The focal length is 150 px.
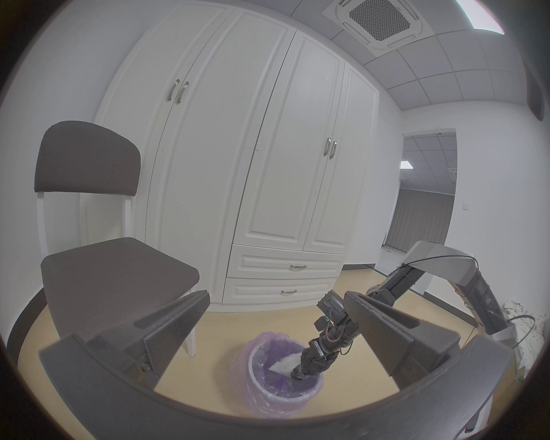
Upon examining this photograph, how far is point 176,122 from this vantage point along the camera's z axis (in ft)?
1.54

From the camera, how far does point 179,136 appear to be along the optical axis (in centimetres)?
49.1

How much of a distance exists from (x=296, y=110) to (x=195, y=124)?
483mm

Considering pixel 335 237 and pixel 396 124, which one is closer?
pixel 335 237

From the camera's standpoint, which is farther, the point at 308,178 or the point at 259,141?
the point at 308,178

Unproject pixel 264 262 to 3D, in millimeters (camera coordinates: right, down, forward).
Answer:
(-53, 217, 761)

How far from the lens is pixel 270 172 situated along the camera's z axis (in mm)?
668

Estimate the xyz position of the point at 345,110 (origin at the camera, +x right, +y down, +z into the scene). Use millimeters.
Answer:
(443, -685, 736)

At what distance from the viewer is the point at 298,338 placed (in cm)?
68.7

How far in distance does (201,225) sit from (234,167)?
291mm

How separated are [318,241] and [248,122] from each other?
0.73 metres

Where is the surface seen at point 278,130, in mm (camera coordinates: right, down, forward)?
(16, -422, 632)

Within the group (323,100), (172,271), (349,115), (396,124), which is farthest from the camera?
(396,124)

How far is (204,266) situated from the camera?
0.66 meters

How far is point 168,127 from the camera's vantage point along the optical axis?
46.3 cm

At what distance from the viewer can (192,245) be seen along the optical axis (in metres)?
0.61

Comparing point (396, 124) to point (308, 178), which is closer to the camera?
point (308, 178)

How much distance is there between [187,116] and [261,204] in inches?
20.03

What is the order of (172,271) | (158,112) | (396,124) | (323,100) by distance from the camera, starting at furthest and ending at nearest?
(396,124) > (323,100) > (158,112) > (172,271)

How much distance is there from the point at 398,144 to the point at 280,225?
8.561ft

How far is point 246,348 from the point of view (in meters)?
0.38

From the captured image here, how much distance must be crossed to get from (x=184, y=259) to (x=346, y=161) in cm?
102.7

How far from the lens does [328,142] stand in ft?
2.42
